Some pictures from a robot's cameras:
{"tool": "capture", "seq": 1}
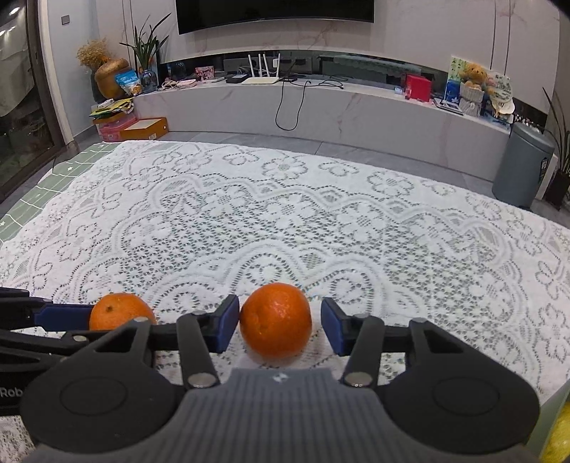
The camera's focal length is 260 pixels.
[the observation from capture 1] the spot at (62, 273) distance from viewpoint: 216 mm.
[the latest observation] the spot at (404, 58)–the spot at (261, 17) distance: 827 mm.
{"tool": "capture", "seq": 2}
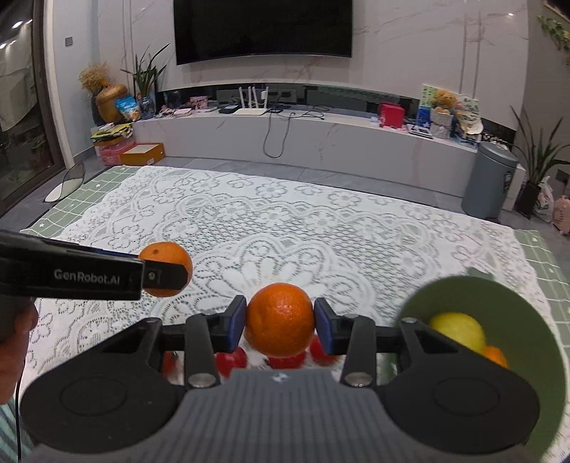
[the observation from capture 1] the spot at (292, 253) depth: 231 mm.
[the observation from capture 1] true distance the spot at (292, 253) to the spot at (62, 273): 247 mm.
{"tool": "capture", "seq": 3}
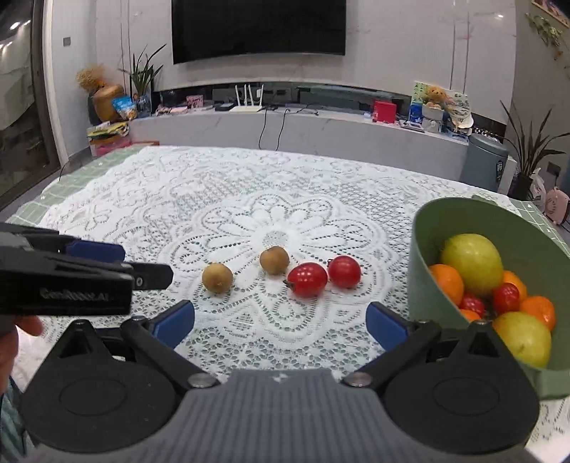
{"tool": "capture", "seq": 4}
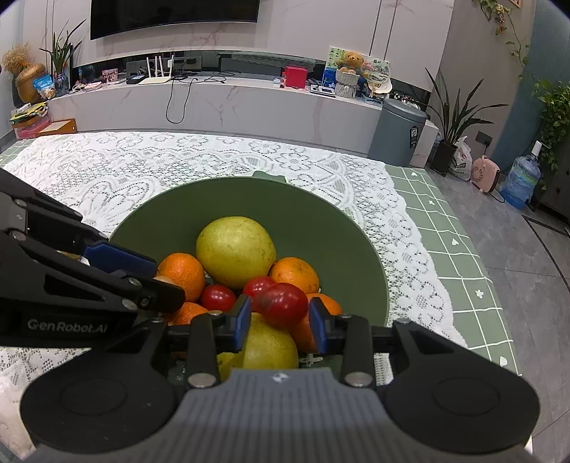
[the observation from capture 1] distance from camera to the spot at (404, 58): 1103 mm.
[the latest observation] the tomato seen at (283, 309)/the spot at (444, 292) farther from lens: The spot at (444, 292).
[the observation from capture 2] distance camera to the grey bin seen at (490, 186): 1038 mm.
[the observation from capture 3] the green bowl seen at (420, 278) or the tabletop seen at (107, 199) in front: The green bowl.
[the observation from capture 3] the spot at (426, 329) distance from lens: 79 mm.
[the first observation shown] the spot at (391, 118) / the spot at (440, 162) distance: 358 mm.
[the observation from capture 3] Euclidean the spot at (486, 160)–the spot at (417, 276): 1373 mm.
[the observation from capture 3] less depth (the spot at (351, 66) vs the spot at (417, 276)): The spot at (417, 276).
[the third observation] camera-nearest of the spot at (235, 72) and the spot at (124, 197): The spot at (124, 197).
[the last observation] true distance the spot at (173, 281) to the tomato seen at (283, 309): 94 mm.
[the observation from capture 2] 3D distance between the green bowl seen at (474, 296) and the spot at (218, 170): 1580 mm.
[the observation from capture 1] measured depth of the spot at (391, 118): 1151 mm.
